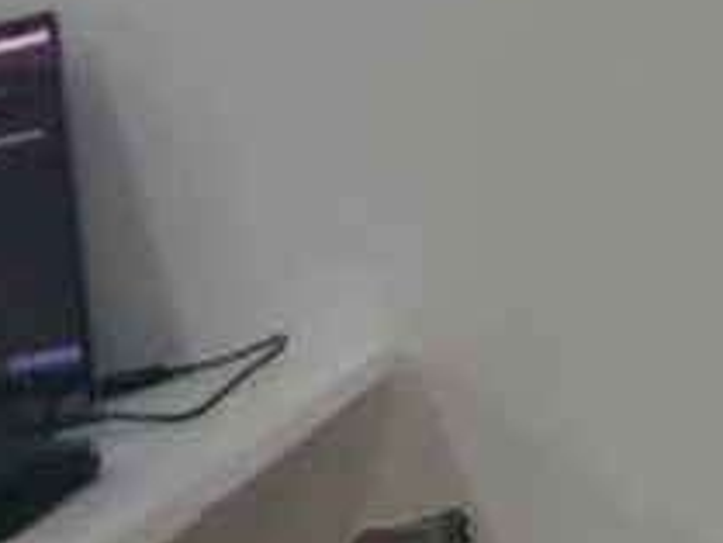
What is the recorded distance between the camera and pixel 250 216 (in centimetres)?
77.4

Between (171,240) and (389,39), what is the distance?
0.203m

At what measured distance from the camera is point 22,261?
78.1 cm

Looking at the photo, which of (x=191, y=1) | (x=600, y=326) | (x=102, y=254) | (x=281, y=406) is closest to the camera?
(x=281, y=406)

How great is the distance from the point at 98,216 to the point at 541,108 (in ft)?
1.028

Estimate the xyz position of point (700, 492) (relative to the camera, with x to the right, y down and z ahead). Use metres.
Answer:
(0.209, 0.138, 0.684)

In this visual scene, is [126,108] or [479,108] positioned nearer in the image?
[479,108]

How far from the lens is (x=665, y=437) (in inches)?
27.01

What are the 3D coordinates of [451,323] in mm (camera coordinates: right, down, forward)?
(59, 33, 731)

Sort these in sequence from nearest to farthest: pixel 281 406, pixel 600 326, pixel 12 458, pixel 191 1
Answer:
pixel 12 458
pixel 281 406
pixel 600 326
pixel 191 1

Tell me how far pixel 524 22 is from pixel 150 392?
12.90 inches

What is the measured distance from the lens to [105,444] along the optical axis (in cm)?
65.9

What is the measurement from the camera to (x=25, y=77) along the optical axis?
2.557 ft

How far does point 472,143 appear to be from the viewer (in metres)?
0.704

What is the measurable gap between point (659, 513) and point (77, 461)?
0.339m

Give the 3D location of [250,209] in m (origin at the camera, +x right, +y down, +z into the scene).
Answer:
(-0.066, -0.040, 0.773)

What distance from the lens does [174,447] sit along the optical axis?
61.5 cm

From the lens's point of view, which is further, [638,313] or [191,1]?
[191,1]

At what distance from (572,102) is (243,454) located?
0.277m

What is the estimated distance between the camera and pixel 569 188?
0.683 m

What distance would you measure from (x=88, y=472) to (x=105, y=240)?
0.265 metres

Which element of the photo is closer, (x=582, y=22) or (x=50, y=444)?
(x=50, y=444)

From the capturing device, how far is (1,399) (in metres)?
0.784
